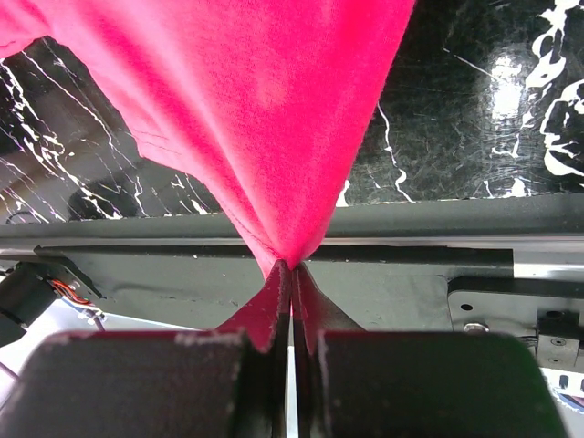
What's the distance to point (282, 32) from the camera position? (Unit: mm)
138 mm

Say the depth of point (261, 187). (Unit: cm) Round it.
15 cm

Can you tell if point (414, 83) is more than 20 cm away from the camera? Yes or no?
no

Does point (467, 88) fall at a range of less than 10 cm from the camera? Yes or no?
no

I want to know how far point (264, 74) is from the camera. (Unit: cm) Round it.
15 cm

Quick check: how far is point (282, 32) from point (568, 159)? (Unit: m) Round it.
0.12 m

